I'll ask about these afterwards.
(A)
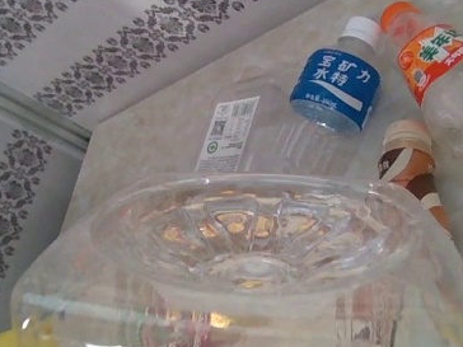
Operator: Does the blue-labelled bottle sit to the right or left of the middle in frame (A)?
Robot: right
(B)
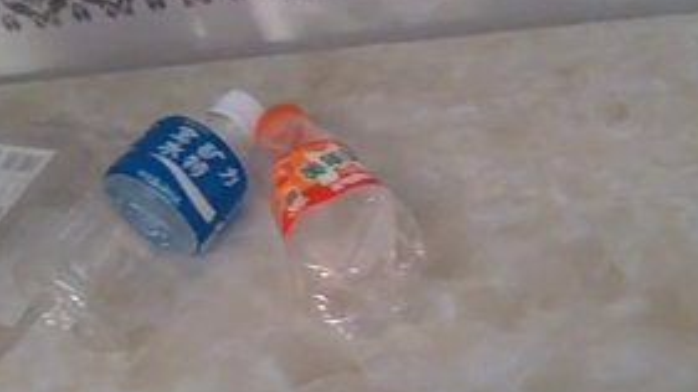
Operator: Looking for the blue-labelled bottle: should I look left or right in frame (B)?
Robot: left
